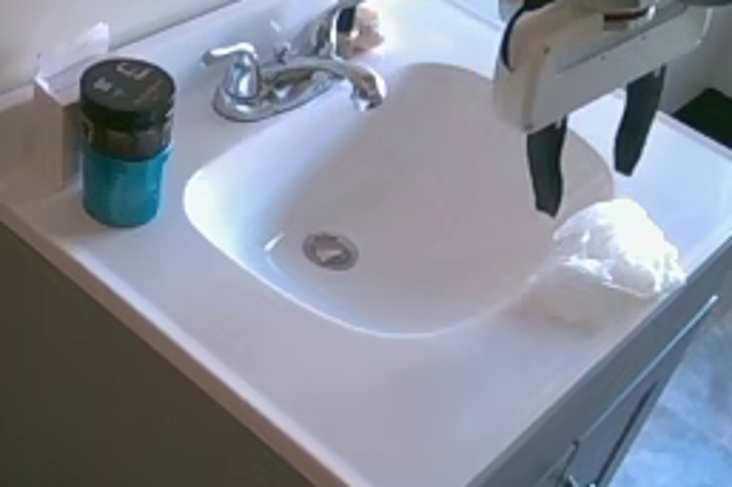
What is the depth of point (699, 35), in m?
0.842
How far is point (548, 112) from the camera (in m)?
0.780
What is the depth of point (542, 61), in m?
0.749
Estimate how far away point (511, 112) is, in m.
0.772
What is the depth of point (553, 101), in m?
0.778
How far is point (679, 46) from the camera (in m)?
0.835
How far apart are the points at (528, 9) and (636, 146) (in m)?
0.202
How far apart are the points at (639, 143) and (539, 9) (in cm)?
19.3
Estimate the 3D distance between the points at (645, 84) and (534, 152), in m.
0.102
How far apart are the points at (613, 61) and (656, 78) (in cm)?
7.4
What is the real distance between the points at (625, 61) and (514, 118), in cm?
10.4
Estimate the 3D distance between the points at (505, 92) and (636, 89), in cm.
14.9
